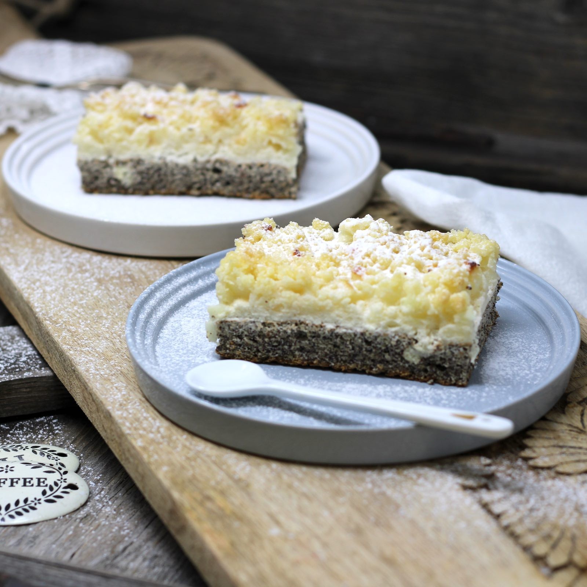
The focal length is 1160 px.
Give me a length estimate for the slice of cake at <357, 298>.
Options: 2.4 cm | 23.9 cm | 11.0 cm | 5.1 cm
11.0 cm
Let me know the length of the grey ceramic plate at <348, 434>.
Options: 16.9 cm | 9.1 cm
16.9 cm
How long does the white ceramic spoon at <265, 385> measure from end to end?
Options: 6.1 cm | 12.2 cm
12.2 cm
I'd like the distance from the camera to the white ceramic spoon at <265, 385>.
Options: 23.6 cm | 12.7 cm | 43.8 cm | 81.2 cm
43.8 cm
